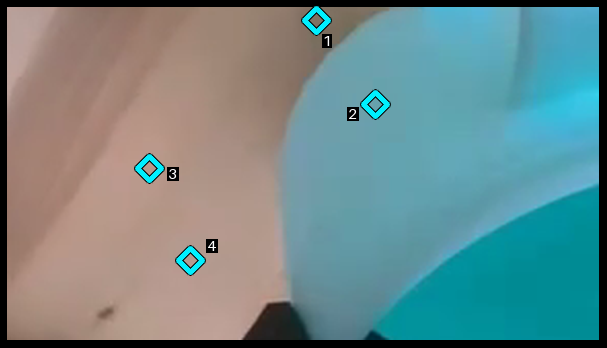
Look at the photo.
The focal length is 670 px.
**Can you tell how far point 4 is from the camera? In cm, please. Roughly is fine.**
approximately 19 cm

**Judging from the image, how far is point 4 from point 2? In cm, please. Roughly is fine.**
approximately 10 cm

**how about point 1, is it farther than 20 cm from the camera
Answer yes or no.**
no

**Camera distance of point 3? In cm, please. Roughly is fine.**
approximately 17 cm

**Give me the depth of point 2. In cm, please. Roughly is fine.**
approximately 11 cm

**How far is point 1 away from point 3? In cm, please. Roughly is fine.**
approximately 6 cm

